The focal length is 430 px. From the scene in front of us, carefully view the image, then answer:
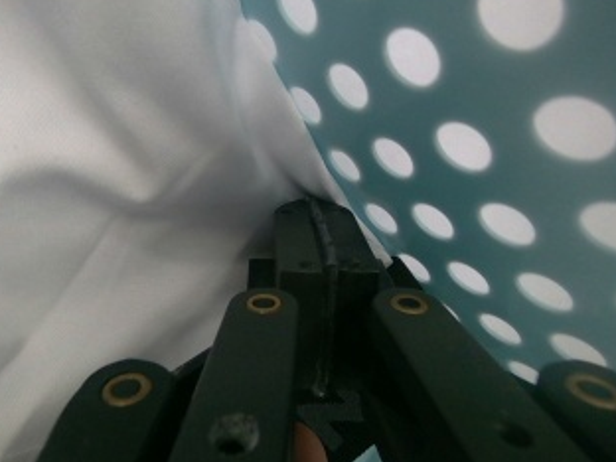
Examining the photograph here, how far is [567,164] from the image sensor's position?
66 millimetres

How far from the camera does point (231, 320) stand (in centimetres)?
6.8

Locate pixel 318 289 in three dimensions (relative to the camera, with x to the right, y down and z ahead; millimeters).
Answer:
(2, 11, 83)

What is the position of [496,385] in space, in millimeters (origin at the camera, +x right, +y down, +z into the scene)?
(25, 21, 59)

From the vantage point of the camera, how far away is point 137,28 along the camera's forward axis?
8.9 cm

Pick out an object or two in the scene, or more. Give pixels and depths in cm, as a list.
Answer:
- white cloth (44, 192): 9.3 cm
- basket wall (538, 143): 6.7 cm

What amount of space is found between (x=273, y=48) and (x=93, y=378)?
0.079 m

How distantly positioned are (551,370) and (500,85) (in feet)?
0.141

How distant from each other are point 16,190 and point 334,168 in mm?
74

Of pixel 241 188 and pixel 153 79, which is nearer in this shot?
pixel 153 79

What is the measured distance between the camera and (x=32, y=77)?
85 millimetres

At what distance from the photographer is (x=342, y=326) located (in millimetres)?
87

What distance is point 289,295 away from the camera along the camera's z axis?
0.075 m

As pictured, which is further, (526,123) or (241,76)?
(241,76)

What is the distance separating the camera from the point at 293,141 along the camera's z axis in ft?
0.386

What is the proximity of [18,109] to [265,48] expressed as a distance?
0.057 metres

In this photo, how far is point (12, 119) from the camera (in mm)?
85

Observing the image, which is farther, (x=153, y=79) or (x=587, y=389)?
(x=153, y=79)
